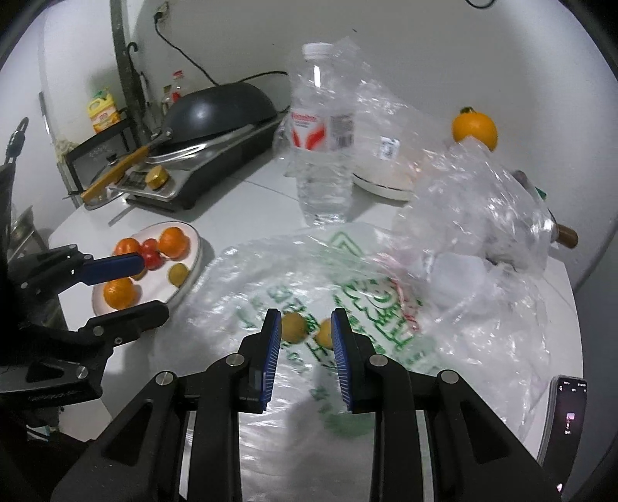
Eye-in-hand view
Question: Compare the spot at pixel (167, 123) with the spot at pixel (151, 339): which one is closer to the camera?
Answer: Weighing the spot at pixel (167, 123) against the spot at pixel (151, 339) for camera distance, the nearer is the spot at pixel (151, 339).

Question: Would you say the spot at pixel (357, 421) sits under 10 inches away from the camera? Yes or no?
Answer: yes

Question: I want the depth gap: how far behind the spot at pixel (313, 406) is the spot at pixel (333, 266) in inches?
Answer: Subtracting the depth of the spot at pixel (313, 406) from that of the spot at pixel (333, 266) gives 3.2 inches.

Question: Could you estimate how far the spot at pixel (451, 356) is from the camera in inches?
Answer: From where the picture was taken, the spot at pixel (451, 356) is about 6.5 inches away.

Question: Guess how far the spot at pixel (501, 285) is from the lens. Measure in inches.
Answer: Looking through the camera, the spot at pixel (501, 285) is about 5.9 inches away.

